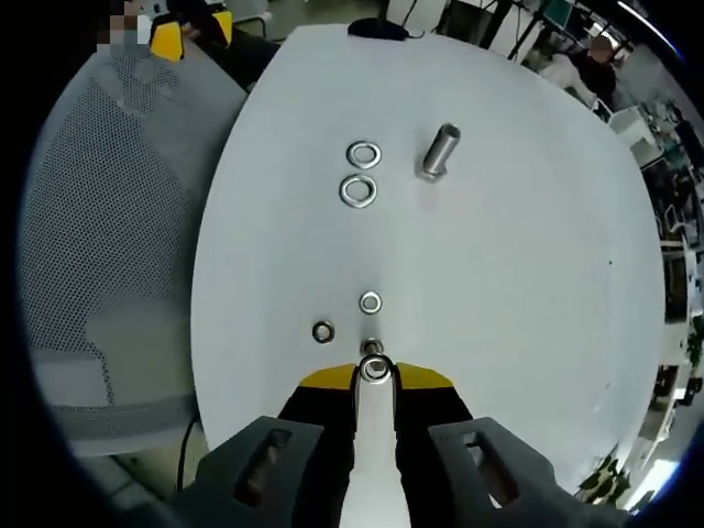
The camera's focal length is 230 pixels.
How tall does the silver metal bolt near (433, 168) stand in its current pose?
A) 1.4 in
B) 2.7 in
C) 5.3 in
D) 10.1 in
B
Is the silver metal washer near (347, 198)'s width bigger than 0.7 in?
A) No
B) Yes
B
